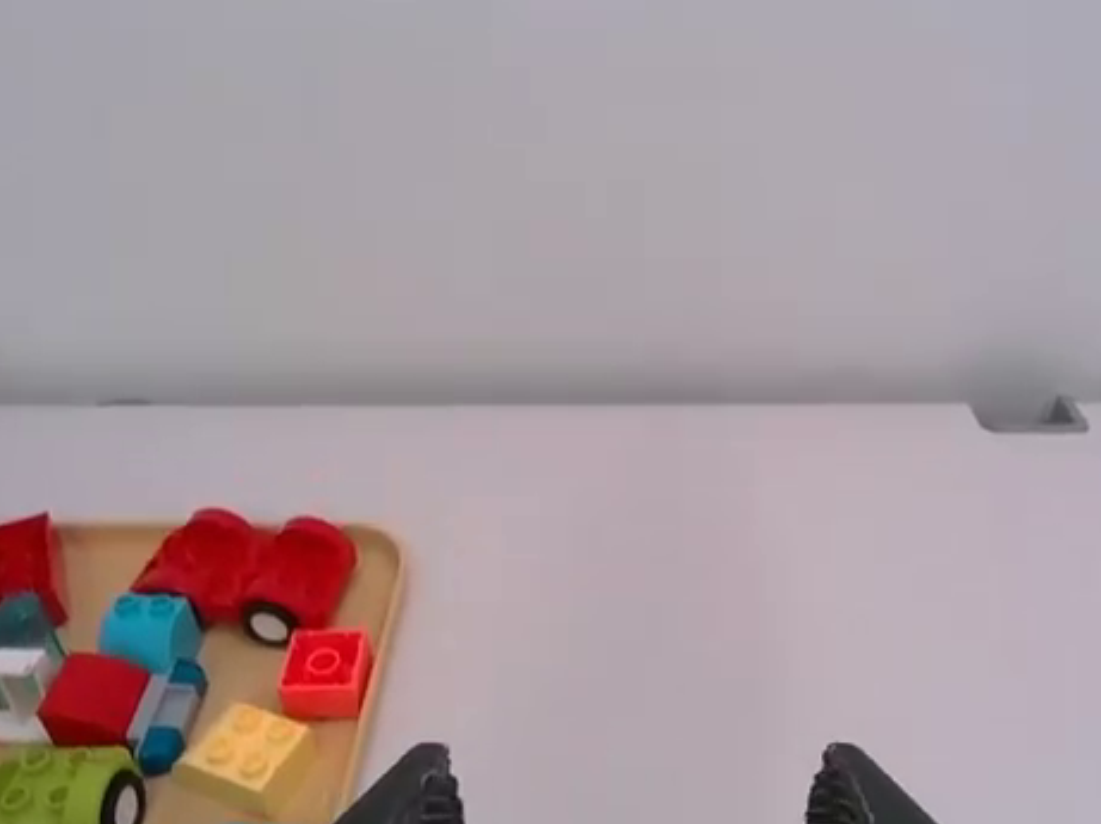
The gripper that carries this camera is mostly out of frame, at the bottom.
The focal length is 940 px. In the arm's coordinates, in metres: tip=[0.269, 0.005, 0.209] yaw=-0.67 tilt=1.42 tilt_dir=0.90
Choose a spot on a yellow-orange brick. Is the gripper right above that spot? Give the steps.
Yellow-orange brick: pixel (254, 753)
Spot straight below the gripper: below the image
Offset right in the image ≈ -0.147 m
Offset up in the image ≈ 0.171 m
Image right, in the arm's axes = (cos(yaw), sin(yaw)) = (cos(-0.67), sin(-0.67)) = (0.784, -0.621)
Image up, in the arm's axes = (-sin(yaw), cos(yaw)) = (0.621, 0.784)
Move = offset right × image right + offset up × image up = -0.147 × (0.784, -0.621) + 0.171 × (0.621, 0.784) = (-0.009, 0.225) m
New position = tip + move = (0.269, 0.005) + (-0.009, 0.225) = (0.260, 0.230) m
Distance to move = √((-0.009)² + 0.225²) = 0.225 m
Lined up (within 0.02 m)? 0.225 ≥ 0.02, so no
